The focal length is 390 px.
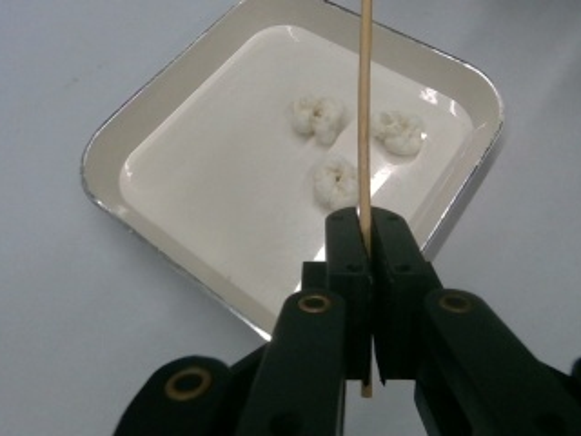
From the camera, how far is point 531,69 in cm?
19.4

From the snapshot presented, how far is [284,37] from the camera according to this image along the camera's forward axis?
22.0cm

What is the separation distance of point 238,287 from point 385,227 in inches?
3.49

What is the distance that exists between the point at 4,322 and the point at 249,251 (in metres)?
0.11

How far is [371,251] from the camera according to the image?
9.0cm

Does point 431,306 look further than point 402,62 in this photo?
No

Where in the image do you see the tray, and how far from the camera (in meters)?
(118, 137), 0.190 meters

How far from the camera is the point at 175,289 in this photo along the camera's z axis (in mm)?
169

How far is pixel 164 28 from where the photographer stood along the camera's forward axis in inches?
9.31

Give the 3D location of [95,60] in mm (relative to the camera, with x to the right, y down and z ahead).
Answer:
(-110, -89, 231)

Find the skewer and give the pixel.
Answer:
(364, 109)

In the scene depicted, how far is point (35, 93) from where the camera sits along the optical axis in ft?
0.74

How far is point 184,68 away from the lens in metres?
0.20

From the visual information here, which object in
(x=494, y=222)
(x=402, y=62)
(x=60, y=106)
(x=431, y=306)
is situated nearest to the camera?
(x=431, y=306)

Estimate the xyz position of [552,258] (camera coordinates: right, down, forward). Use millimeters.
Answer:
(108, 17, 154)

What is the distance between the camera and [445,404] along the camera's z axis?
0.06 metres

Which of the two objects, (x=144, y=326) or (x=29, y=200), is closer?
(x=144, y=326)

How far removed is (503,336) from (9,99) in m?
0.26

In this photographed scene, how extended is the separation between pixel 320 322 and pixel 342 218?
38 mm
